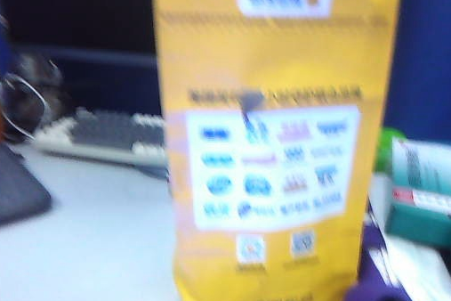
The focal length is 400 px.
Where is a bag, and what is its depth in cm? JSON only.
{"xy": [274, 61], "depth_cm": 24.4}
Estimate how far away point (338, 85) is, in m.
0.265
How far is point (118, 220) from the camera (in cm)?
51.7
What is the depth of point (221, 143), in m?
0.260
